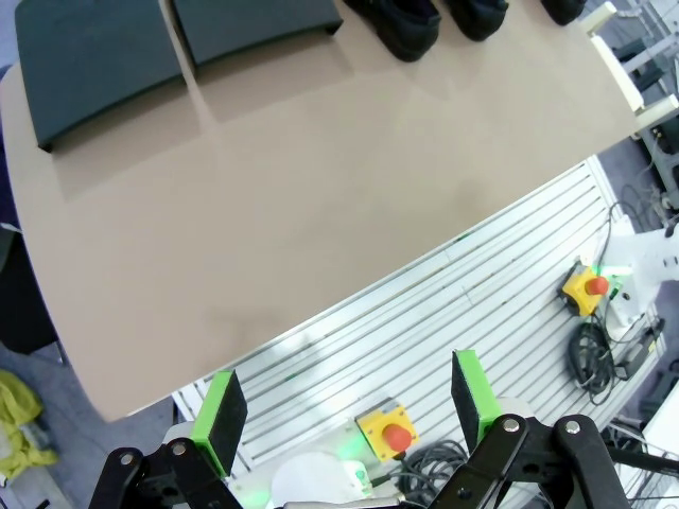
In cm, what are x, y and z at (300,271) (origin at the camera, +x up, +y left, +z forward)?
(-1.5, 5.1, 48.2)

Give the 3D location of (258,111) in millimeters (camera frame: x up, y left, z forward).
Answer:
(204, 114, 494)

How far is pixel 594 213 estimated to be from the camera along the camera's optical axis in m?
0.775

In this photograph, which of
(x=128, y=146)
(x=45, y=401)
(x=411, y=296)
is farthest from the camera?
(x=45, y=401)

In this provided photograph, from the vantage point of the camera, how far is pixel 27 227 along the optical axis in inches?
15.98

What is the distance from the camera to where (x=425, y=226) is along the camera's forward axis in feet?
1.725

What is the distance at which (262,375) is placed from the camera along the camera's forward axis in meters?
0.591

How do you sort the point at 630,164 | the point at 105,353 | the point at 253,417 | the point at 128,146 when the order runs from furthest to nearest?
the point at 630,164 > the point at 253,417 > the point at 128,146 > the point at 105,353

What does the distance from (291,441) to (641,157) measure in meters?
2.580

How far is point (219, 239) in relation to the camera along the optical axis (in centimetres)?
46.5

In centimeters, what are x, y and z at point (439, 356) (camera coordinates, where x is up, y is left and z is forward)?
(-17.1, -17.4, 65.6)

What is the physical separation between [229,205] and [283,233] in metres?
0.079

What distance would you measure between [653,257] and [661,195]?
1.965 m

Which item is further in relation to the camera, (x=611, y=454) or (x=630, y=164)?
(x=630, y=164)

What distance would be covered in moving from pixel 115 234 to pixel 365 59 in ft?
1.447

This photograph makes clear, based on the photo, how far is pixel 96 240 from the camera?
429mm

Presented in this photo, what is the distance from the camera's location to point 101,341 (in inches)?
16.40

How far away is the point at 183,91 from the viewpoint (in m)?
0.474

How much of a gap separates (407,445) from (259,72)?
584mm

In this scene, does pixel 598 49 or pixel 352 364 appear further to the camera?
pixel 598 49

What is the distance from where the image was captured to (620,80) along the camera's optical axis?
0.925m

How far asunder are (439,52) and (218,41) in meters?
0.364
